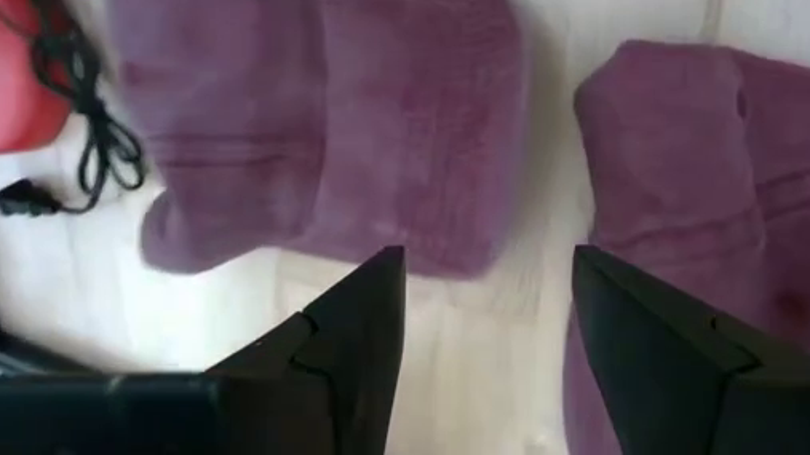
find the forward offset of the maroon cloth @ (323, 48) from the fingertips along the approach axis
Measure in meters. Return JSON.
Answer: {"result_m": 0.126}
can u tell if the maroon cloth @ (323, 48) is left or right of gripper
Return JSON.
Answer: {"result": "left"}
